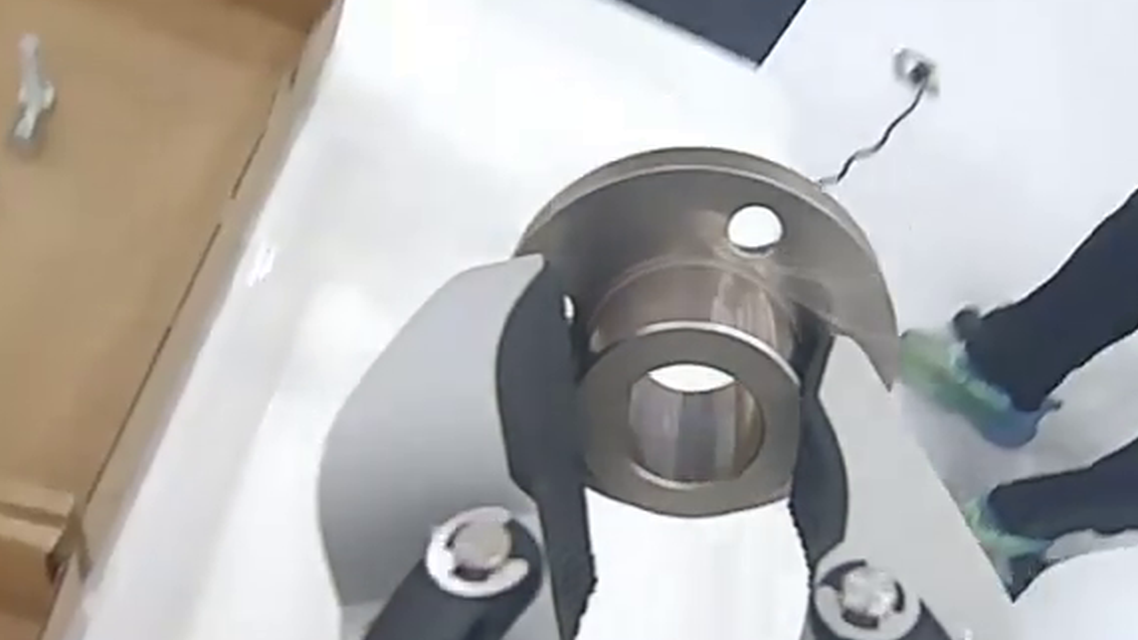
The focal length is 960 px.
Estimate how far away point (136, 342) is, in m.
0.389
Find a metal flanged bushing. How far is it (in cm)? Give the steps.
Position in the image: (705, 267)
Edges: (666, 150), (772, 497)
Span in pixels = sqrt((772 - 666)^2 + (497 - 150)^2) = 363 px
Physical span ≈ 4.8 cm
Distance = focal length * physical span / span in pixels = 960 * 4.8 / 363 = 12.7 cm
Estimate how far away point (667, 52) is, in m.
0.638
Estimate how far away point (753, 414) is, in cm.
12.6
